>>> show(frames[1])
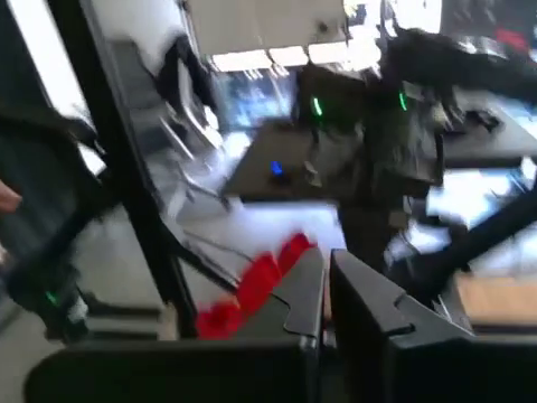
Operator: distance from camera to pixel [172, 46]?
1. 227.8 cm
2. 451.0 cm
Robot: 1
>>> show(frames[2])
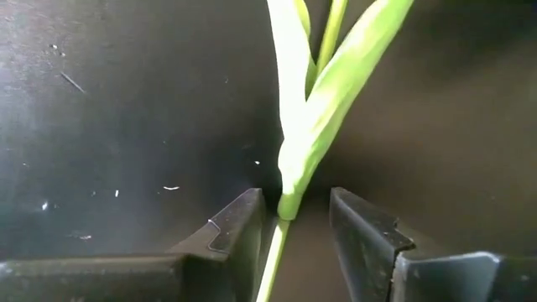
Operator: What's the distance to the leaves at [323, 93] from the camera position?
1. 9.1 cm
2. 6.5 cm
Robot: 1
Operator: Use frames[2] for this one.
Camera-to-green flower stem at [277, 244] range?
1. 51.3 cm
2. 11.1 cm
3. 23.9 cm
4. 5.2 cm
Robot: 2
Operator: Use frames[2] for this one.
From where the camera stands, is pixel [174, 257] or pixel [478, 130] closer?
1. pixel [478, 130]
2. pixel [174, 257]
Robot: 2
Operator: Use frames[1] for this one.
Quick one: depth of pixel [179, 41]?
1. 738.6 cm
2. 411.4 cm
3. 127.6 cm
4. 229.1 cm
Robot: 4
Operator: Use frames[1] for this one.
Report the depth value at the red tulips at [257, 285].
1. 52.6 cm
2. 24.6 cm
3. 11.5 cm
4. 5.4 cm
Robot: 2
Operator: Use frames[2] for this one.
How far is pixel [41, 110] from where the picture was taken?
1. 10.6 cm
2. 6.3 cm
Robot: 1
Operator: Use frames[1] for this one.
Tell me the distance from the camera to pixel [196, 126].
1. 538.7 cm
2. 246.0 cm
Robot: 2
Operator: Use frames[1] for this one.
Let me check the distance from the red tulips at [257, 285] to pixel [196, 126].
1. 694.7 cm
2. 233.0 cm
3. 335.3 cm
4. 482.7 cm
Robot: 2
